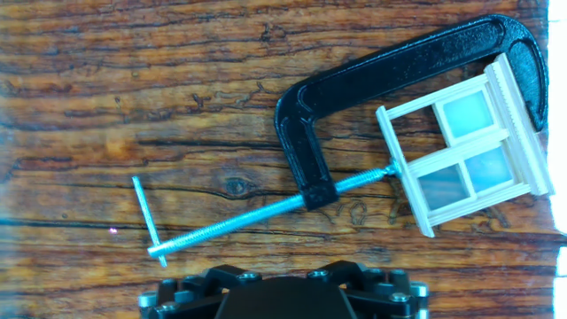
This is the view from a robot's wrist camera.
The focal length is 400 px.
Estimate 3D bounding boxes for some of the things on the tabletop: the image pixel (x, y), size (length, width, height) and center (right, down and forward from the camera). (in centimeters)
1. black C-clamp: [374, 75]; [29.3, 13.3, 2.2]; [14.0, -5.9, 43.3] cm

